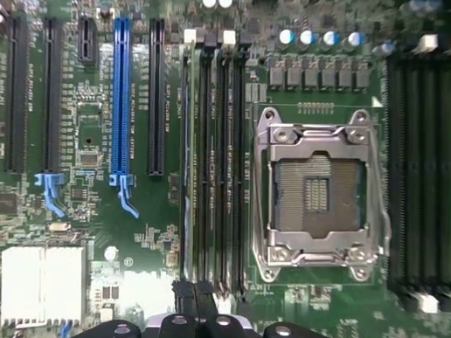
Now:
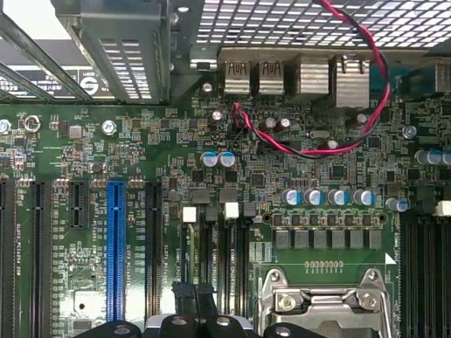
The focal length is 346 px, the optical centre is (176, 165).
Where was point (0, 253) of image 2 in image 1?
[14, 86]
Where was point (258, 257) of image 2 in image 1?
[254, 97]
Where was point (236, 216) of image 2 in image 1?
[233, 44]
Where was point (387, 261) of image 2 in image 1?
[374, 104]
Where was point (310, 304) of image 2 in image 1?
[302, 136]
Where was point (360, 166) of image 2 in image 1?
[349, 16]
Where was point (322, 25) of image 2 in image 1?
out of view
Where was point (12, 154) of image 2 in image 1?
[26, 0]
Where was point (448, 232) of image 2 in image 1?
[431, 76]
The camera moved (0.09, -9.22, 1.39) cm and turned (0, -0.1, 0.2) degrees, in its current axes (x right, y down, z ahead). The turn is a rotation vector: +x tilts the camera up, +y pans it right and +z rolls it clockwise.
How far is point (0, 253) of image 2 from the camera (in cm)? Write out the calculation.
In image 1: (14, 86)
Lens distortion: small
Without the rotation = (14, 86) rotated by (0, 0.1, -0.2) degrees = (14, 87)
Disparity in y = 87 - 253 = -166 px
Pixels from centre = 87 - 165 = -78 px
Depth = (focal length · move down - pixels from centre · move ahead) / disparity = (346 · (-9.22) - (-78) · 1.39) / (-166) = (-3190.12 - (-108.42)) / (-166) = -3081.7 / (-166) = 18.6 cm
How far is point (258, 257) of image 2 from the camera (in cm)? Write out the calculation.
In image 1: (254, 97)
Lens distortion: small
Without the rotation = (254, 97) rotated by (0, 0.1, -0.2) degrees = (254, 97)
Disparity in y = 97 - 257 = -160 px
Pixels from centre = 97 - 165 = -68 px
Depth = (focal length · move down - pixels from centre · move ahead) / disparity = (346 · (-9.22) - (-68) · 1.39) / (-160) = (-3190.12 - (-94.52)) / (-160) = -3095.6 / (-160) = 19.3 cm
